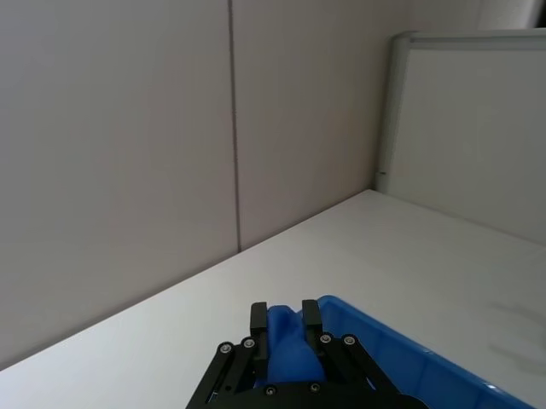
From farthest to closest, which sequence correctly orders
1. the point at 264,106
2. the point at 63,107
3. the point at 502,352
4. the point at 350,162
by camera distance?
the point at 350,162, the point at 264,106, the point at 502,352, the point at 63,107

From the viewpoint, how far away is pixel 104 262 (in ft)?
1.366

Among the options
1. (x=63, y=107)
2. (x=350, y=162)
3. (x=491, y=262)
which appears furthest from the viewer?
(x=350, y=162)

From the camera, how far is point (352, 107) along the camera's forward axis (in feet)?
2.331

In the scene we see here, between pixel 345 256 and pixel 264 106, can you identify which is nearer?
pixel 264 106

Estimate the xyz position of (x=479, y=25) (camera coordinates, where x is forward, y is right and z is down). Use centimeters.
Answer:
(108.8, 66.9, -57.1)

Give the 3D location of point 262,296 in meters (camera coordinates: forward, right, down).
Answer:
(0.484, -0.017, 0.140)

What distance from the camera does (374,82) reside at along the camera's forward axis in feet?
2.436

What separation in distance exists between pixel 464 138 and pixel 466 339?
40.9cm

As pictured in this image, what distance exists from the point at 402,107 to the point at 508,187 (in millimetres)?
264

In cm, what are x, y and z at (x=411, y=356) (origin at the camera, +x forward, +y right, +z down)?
(31.9, 13.1, 15.0)

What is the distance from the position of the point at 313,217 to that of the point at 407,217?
7.88 inches

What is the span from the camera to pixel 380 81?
2.487 feet

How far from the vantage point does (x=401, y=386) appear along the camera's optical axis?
0.336m

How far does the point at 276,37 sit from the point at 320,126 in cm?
19.7

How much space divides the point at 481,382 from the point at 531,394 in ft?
0.417

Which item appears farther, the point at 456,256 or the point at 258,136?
the point at 456,256

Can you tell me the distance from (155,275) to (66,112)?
246 millimetres

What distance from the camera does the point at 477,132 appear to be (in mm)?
643

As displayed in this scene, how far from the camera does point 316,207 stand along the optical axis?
2.392 ft

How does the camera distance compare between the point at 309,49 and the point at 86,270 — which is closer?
the point at 86,270

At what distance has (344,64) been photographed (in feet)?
2.111

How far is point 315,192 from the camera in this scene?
2.329ft
